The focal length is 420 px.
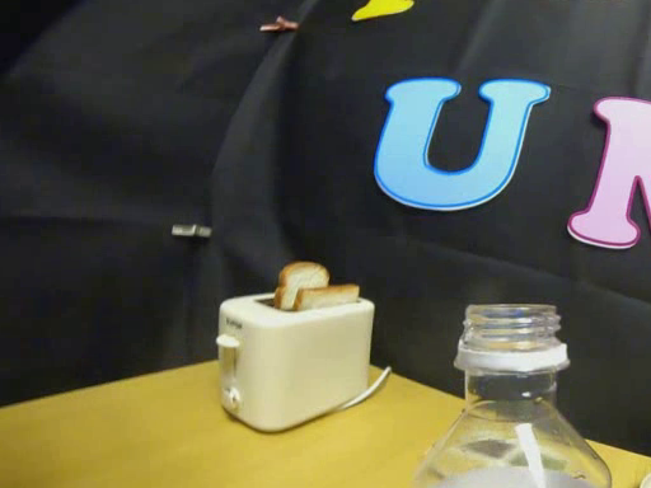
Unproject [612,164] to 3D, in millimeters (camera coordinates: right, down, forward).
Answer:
(415, -168, 529)

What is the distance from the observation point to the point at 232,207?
3.604 ft

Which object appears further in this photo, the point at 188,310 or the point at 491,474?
the point at 188,310

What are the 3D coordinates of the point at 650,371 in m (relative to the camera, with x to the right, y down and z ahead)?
(0.460, 0.201, 0.436)

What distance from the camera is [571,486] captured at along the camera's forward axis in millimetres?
72

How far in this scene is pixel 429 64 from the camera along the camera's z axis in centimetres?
80.0

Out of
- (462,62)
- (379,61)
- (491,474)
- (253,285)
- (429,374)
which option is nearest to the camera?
(491,474)

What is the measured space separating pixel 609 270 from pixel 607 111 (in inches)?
12.40

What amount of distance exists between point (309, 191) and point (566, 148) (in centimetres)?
53.9

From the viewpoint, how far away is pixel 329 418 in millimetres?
501

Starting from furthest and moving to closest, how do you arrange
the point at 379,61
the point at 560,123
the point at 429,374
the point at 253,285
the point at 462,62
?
the point at 253,285 > the point at 379,61 > the point at 462,62 > the point at 429,374 > the point at 560,123

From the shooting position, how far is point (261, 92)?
1.128m

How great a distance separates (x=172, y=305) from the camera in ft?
3.558

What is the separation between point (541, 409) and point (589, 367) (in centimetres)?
55.2

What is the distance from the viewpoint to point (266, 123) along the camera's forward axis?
1.110 meters

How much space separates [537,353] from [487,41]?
0.851 meters

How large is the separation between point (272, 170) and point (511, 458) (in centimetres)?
104.0

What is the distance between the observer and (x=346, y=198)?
33.76 inches

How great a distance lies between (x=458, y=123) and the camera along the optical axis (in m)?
0.721

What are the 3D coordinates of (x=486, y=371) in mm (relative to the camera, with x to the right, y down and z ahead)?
(39, 36, 93)

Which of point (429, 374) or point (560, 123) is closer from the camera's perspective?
point (560, 123)

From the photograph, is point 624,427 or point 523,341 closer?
point 523,341

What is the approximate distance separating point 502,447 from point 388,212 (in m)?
0.712
